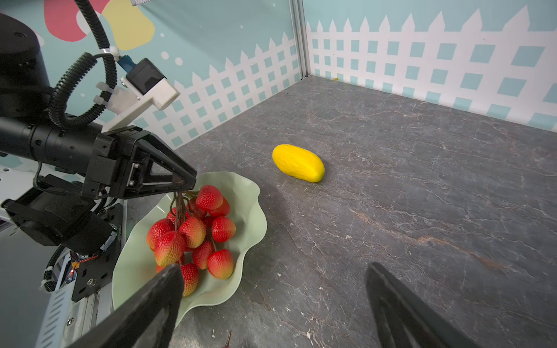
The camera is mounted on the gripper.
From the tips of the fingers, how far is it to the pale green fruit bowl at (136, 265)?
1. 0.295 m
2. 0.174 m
1.

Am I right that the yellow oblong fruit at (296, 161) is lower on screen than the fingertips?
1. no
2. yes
1.

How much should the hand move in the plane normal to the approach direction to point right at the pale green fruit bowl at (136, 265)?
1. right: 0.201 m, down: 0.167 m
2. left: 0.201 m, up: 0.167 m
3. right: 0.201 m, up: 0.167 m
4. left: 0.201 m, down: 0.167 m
4.

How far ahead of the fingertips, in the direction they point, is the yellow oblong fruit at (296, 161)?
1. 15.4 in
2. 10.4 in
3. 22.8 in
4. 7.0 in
2.

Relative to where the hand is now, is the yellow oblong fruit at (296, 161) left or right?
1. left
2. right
2.

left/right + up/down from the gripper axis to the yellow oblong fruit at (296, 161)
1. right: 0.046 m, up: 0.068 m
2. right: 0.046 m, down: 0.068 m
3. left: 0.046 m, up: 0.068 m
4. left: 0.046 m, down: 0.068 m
2.

